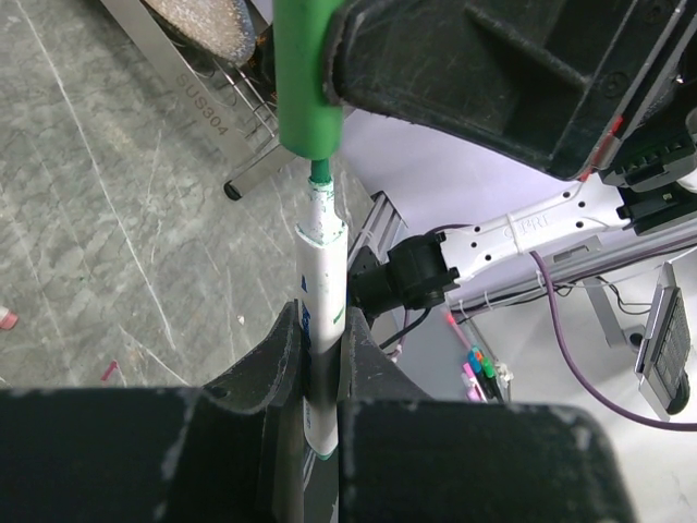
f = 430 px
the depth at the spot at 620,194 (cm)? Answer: Looks like 43.7 centimetres.
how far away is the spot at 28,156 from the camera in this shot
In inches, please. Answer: 12.3 inches or so.
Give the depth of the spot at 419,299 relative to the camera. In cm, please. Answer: Maybe 52.6 centimetres.
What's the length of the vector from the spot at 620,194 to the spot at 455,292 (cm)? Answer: Estimated: 48.4 centimetres.
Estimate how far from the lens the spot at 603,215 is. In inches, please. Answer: That's 17.4 inches.
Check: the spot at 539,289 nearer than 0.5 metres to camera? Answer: No
